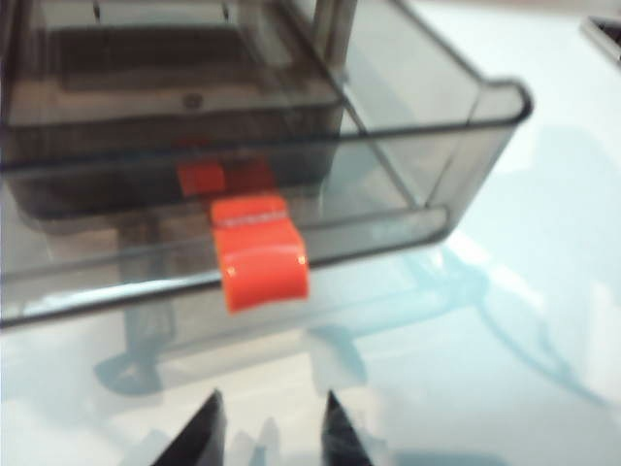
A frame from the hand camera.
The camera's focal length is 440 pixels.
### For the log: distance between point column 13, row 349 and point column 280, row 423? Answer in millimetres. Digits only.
92

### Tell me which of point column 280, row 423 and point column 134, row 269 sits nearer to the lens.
point column 134, row 269

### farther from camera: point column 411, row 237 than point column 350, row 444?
yes

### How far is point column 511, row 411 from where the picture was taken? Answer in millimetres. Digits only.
157

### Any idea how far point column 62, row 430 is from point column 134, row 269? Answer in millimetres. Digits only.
76

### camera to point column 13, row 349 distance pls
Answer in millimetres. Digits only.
146

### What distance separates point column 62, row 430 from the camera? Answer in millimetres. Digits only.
131

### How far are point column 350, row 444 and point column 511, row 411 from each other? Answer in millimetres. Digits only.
103

